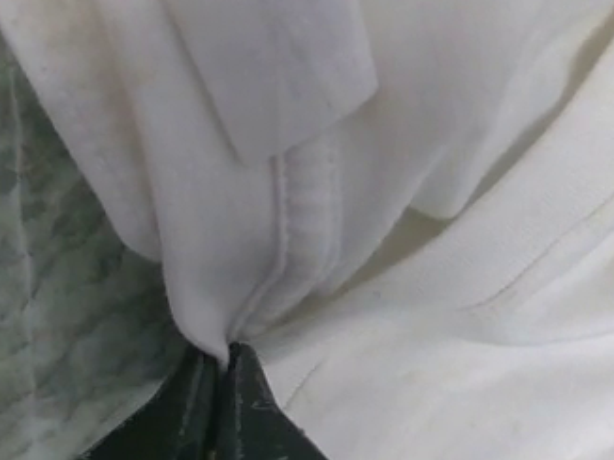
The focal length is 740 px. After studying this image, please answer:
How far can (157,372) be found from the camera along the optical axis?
14.6 centimetres

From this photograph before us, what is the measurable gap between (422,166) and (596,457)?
13.5 centimetres

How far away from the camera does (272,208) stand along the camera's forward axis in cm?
12.2

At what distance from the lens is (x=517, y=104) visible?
142 mm

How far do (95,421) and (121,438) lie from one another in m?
0.06

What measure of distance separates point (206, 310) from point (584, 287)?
0.316 ft

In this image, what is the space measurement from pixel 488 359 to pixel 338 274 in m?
0.06

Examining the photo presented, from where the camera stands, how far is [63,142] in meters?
0.12

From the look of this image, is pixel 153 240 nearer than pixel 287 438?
No

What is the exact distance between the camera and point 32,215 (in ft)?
0.39

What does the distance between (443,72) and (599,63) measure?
0.142 ft

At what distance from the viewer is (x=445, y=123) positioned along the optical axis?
4.94 inches

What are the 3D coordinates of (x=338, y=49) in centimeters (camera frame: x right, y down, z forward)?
(0.4, -2.7, 11.2)

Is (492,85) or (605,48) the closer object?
(492,85)

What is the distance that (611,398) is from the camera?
0.21 meters

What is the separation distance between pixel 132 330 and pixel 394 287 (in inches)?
2.09

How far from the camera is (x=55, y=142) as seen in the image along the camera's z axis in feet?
0.38

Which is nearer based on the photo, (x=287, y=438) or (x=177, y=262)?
(x=287, y=438)

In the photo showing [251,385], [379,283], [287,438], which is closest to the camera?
[287,438]

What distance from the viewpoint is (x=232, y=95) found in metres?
0.11

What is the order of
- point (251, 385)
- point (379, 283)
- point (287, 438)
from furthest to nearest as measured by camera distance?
point (379, 283) > point (251, 385) > point (287, 438)

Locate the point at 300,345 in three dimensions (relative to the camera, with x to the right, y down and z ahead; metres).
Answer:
(-0.002, 0.024, 0.151)

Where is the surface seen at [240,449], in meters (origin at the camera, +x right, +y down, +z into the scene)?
(-0.008, 0.027, 0.088)
